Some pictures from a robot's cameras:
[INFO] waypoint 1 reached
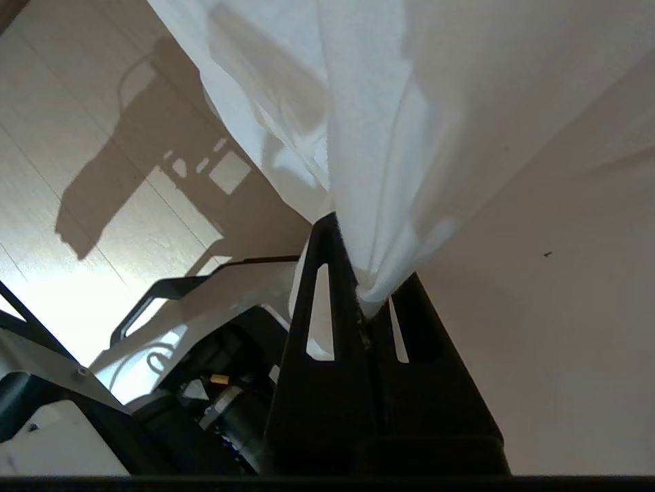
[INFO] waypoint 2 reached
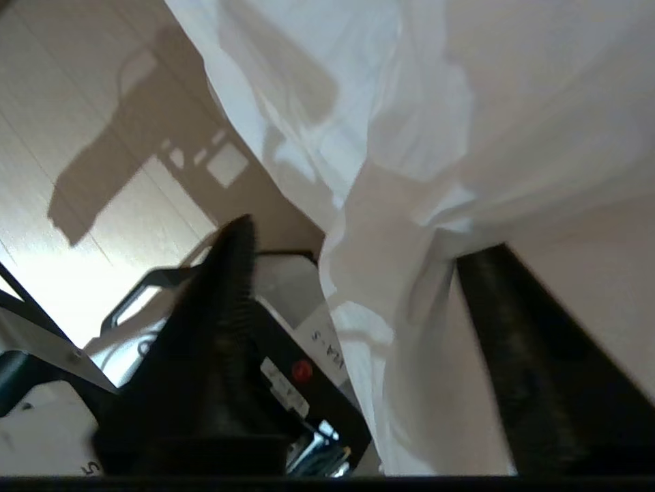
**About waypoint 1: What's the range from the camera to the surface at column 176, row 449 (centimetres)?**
Approx. 37.0 cm

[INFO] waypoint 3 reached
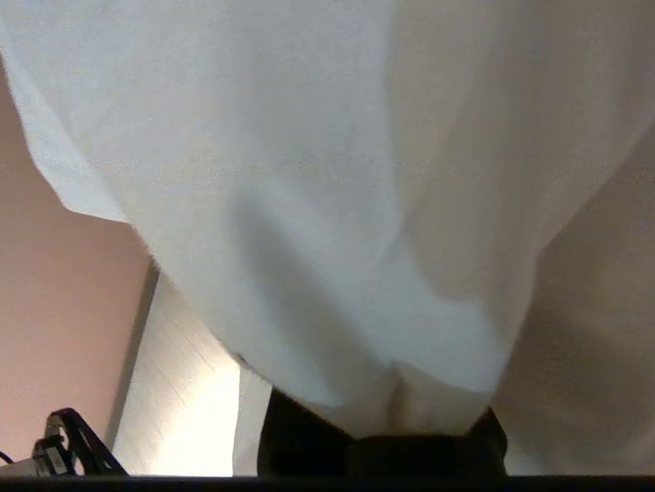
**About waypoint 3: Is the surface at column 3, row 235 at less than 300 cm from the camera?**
Yes

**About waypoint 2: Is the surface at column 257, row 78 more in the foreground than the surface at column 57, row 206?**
Yes

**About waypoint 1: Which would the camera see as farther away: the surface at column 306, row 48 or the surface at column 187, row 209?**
The surface at column 187, row 209

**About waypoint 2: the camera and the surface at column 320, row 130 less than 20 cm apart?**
No

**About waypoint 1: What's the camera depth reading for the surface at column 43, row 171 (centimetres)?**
Approx. 115.1 cm

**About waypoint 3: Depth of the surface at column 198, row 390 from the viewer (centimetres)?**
Approx. 150.6 cm

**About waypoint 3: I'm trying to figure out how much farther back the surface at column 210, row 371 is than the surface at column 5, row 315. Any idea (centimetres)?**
Approx. 23.1 cm

